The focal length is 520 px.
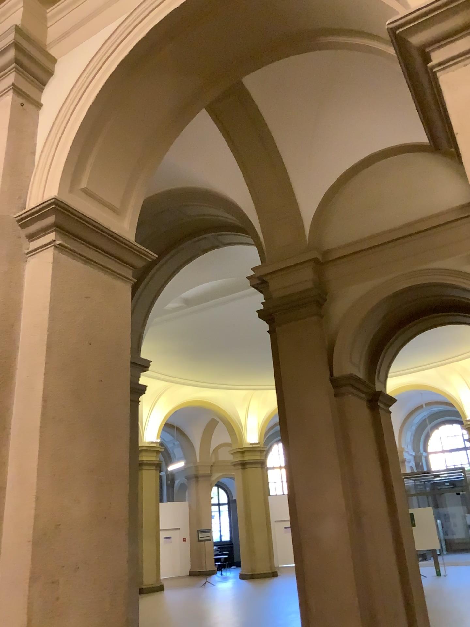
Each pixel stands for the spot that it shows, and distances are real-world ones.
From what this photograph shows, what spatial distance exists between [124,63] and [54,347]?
1.46 meters

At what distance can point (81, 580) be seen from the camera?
2.10 m

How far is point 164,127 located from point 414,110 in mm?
1435

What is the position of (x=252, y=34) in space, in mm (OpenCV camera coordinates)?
(93, -1393, 2668)

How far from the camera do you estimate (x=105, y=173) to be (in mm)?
2812

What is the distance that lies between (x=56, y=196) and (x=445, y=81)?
5.88 ft

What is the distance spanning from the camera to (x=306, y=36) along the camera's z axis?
8.61 ft

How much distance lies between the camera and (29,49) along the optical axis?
9.50ft

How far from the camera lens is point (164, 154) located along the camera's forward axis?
3096 mm

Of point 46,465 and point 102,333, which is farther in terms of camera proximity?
point 102,333

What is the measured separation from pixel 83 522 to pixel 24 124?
2.02 metres

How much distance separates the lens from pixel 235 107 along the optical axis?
117 inches

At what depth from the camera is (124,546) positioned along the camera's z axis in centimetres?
232

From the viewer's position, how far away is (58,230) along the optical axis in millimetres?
2492

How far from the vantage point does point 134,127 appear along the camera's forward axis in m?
2.87

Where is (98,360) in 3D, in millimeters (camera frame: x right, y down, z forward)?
(-657, 256, 2521)

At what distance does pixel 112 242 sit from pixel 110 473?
1.18 m

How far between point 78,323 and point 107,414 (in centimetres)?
45

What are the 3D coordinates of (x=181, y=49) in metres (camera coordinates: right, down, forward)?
(-0.27, -1.33, 2.69)
